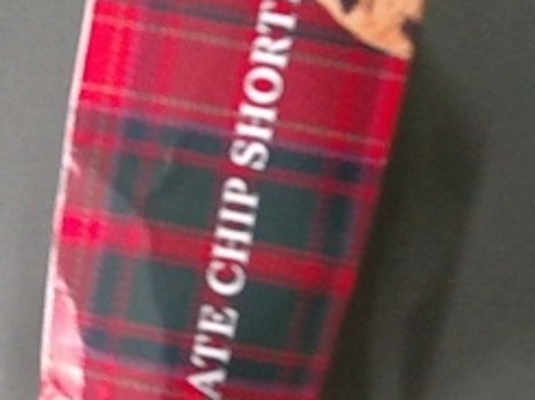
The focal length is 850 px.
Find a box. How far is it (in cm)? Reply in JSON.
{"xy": [217, 353], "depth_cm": 10.3}
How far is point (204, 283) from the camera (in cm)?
10.2
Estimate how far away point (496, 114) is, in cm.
17.5
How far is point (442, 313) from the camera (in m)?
0.181
